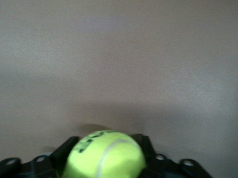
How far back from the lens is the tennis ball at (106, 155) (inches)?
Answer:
4.0 inches
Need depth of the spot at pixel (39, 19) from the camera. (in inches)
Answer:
5.6 inches
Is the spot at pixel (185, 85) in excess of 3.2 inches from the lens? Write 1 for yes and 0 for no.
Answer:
1
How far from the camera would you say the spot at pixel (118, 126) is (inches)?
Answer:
5.9 inches
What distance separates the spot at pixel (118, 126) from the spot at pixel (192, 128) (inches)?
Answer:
3.3 inches
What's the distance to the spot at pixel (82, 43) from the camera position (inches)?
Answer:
5.8 inches
